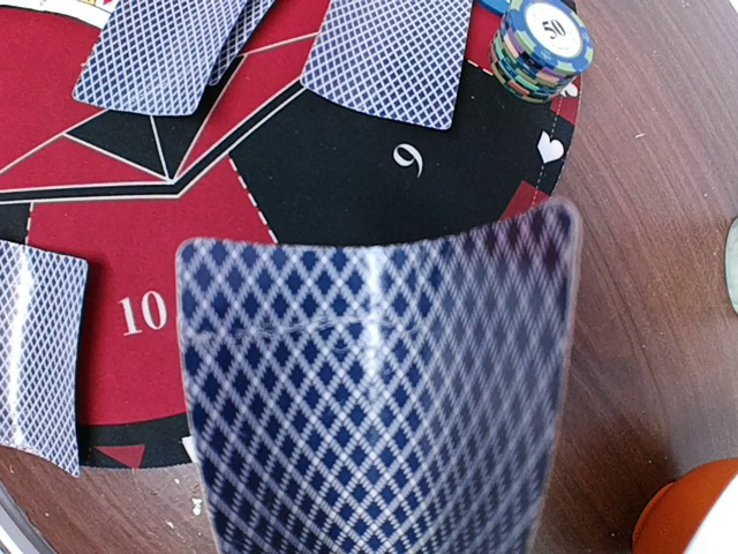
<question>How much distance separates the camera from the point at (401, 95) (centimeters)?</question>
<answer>Looks like 14.1 centimeters.</answer>
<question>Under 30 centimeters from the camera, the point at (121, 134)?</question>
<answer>yes</answer>
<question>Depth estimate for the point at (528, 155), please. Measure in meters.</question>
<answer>Roughly 0.154 meters from the viewpoint.</answer>
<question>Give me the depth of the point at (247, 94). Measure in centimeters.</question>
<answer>Roughly 13.3 centimeters.</answer>
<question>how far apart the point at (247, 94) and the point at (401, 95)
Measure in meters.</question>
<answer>About 0.059 meters.</answer>
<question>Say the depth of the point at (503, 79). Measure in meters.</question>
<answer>It's 0.150 meters away.</answer>
